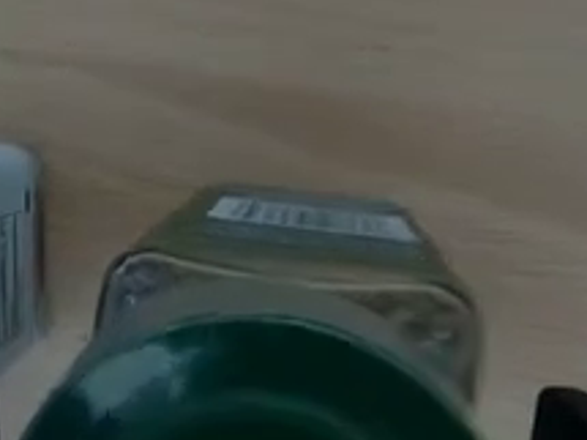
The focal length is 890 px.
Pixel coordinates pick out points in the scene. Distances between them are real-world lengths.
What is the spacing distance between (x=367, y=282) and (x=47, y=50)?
0.10m

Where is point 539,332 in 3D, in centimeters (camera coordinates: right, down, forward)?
(4.7, 2.2, 17.8)

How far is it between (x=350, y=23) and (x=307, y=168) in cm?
2.8

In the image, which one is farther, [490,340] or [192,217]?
[490,340]

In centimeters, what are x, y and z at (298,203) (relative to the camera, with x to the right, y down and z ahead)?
(0.0, -0.3, 15.9)

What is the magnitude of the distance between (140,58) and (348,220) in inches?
2.21

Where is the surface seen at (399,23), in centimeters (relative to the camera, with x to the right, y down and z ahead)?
(1.9, -3.6, 17.1)

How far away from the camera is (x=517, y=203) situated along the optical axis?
175 mm

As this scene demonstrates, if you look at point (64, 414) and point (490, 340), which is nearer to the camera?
point (64, 414)

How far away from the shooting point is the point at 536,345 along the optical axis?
17.9 centimetres

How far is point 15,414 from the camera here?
185 millimetres

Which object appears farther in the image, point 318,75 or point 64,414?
point 318,75

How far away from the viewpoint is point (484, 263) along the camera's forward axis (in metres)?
0.18

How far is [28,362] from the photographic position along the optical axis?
183mm

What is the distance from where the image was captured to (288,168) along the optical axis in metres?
0.17

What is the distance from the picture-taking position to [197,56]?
173mm

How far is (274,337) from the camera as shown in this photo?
78 millimetres

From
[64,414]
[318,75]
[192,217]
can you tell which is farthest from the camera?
[318,75]

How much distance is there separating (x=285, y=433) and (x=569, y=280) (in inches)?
4.49

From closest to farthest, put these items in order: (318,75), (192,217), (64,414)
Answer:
(64,414)
(192,217)
(318,75)

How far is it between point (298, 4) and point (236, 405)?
11.1 cm

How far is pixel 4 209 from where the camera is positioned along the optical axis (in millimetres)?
158

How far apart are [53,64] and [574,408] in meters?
0.12
